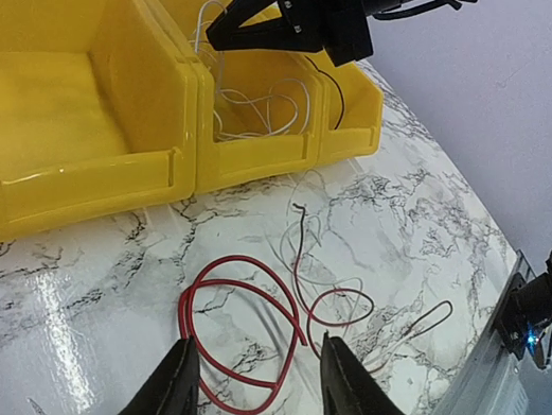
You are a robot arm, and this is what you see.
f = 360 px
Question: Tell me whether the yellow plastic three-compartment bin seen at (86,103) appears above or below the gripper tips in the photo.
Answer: above

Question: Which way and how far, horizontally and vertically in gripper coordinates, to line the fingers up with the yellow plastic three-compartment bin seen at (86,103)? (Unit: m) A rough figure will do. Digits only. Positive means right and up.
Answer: (-0.12, 0.03)

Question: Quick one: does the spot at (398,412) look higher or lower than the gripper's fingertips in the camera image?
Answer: lower

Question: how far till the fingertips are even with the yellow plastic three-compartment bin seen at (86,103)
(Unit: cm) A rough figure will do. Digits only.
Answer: 17

